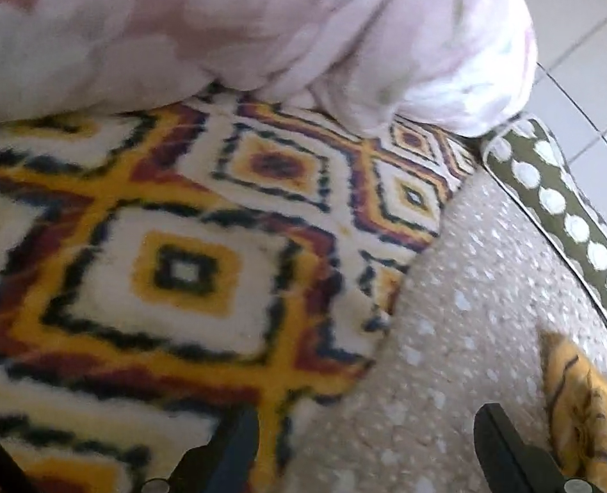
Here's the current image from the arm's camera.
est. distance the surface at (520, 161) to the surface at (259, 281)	433 mm
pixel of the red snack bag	not in this picture
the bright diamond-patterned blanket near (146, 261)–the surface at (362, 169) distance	201 mm
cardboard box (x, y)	no cardboard box in view
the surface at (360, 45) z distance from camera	238 mm
